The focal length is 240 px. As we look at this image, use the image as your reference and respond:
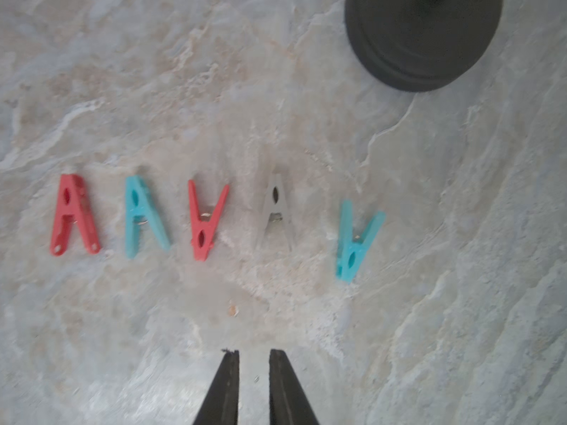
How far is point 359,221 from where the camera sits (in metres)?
0.20

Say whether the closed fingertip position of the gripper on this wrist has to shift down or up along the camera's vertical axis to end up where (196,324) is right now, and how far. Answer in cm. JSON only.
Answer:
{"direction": "down", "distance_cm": 2.5}

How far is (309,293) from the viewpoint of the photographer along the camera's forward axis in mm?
186

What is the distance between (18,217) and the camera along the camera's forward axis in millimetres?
156

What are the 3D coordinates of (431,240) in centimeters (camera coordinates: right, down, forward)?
(11.5, 2.2, 20.4)

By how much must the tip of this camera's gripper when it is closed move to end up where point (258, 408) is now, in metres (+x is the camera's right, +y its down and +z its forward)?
(-0.008, 0.085, 0.083)

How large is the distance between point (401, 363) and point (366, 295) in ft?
0.18

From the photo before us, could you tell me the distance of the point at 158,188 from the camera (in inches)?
6.84

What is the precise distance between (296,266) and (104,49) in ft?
0.71

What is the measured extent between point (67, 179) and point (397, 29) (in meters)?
0.26

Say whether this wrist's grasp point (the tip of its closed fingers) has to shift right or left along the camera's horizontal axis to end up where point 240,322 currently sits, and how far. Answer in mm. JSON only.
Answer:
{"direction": "left", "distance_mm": 23}

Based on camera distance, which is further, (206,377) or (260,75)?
(260,75)

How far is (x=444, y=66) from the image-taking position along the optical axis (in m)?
0.20

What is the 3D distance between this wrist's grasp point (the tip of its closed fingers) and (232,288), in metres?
0.09

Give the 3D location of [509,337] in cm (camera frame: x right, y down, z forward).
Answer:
(17.7, 9.3, 20.8)

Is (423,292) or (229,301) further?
(423,292)

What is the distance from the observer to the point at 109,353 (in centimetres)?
16.1

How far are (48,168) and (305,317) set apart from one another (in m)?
0.22

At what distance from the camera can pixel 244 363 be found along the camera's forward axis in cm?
17.6

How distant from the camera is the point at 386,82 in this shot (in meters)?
0.20

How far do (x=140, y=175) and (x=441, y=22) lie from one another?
24.4 centimetres

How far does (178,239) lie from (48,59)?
163 millimetres

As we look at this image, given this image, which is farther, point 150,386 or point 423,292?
point 423,292

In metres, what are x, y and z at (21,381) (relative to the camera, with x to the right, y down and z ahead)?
(-0.197, 0.118, 0.149)

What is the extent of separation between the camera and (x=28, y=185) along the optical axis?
6.24 inches
